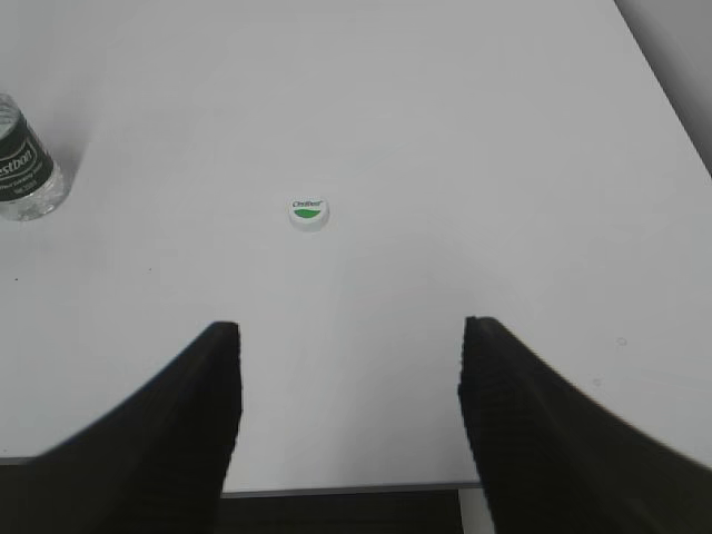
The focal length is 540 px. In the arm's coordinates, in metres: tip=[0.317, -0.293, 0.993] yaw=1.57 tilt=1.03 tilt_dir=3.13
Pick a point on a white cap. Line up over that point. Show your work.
White cap: pixel (307, 210)
Where the gripper would land: (342, 525)
Gap right in the image ~ -0.028 m
Gap up in the image ~ 0.228 m
Image right, in the arm's axes = (cos(yaw), sin(yaw)) = (cos(1.57), sin(1.57)) = (0.001, 1.000)
Image up, in the arm's axes = (-sin(yaw), cos(yaw)) = (-1.000, 0.001)
Move = gap right * image right + gap up * image up = -0.028 * (0.001, 1.000) + 0.228 * (-1.000, 0.001) = (-0.228, -0.028) m
New position = tip + move = (0.317, -0.293) + (-0.228, -0.028) = (0.089, -0.321) m
Distance to move = sqrt((-0.228)**2 + (-0.028)**2) = 0.230 m
Lined up before moving (within 0.02 m)? 0.230 >= 0.02, so no
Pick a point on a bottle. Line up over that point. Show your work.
Bottle: pixel (33, 183)
Where the gripper would land: (342, 525)
Gap right in the image ~ -0.244 m
Gap up in the image ~ 0.247 m
Image right, in the arm's axes = (cos(yaw), sin(yaw)) = (cos(1.57), sin(1.57)) = (0.001, 1.000)
Image up, in the arm's axes = (-sin(yaw), cos(yaw)) = (-1.000, 0.001)
Move = gap right * image right + gap up * image up = -0.244 * (0.001, 1.000) + 0.247 * (-1.000, 0.001) = (-0.247, -0.244) m
New position = tip + move = (0.317, -0.293) + (-0.247, -0.244) = (0.070, -0.537) m
Distance to move = sqrt((-0.247)**2 + (-0.244)**2) = 0.347 m
Lined up before moving (within 0.02 m)? 0.347 >= 0.02, so no
